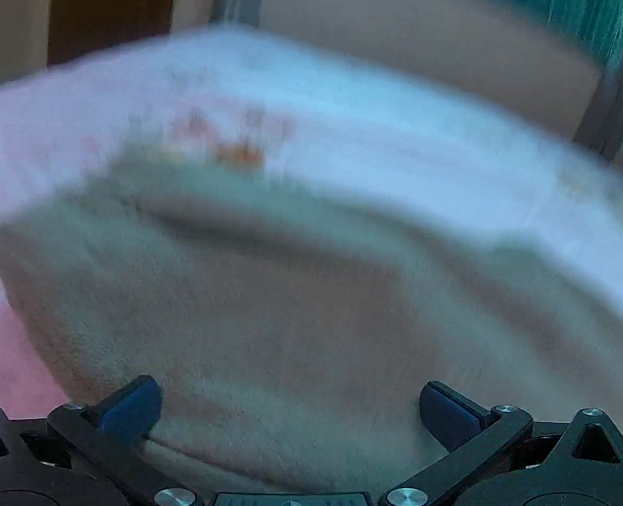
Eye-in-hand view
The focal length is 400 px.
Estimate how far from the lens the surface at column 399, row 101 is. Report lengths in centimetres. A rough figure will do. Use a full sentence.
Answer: The distance between the lens and the surface at column 399, row 101 is 78 cm.
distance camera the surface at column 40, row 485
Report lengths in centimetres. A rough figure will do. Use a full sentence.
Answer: The z-distance from the camera to the surface at column 40, row 485 is 5 cm.
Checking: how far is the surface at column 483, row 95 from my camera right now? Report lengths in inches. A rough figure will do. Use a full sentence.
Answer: The range from the camera to the surface at column 483, row 95 is 59 in.
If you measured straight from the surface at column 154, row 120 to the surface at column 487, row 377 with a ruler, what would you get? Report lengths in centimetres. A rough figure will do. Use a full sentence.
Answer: The vector from the surface at column 154, row 120 to the surface at column 487, row 377 has a length of 41 cm.
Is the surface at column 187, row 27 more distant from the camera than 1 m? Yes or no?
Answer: Yes.
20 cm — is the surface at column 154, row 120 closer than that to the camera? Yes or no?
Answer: No.
